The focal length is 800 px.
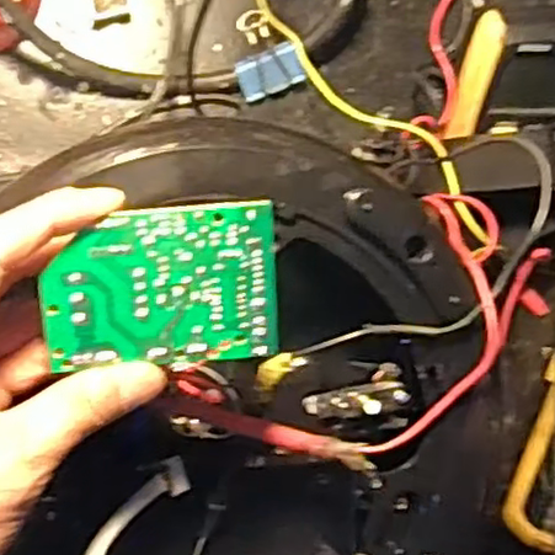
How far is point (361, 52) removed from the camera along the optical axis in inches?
21.96

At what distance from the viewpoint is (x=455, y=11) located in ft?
1.809

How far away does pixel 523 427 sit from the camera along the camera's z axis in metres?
0.599

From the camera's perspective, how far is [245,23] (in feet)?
1.741

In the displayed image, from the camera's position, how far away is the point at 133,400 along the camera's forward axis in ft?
0.919

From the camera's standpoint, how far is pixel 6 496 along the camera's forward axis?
247 mm

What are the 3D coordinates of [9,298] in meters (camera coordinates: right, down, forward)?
(-0.101, 0.008, 0.287)

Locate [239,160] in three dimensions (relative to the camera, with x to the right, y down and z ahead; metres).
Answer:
(-0.017, -0.047, 0.325)

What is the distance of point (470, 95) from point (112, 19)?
0.226 meters

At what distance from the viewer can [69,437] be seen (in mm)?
266

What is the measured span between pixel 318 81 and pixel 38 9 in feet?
0.614

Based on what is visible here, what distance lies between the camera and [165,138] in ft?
1.062

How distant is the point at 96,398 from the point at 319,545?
0.167 m

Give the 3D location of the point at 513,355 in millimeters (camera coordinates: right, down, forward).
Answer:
(167, 57, 609)

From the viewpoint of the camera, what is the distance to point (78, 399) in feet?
0.889
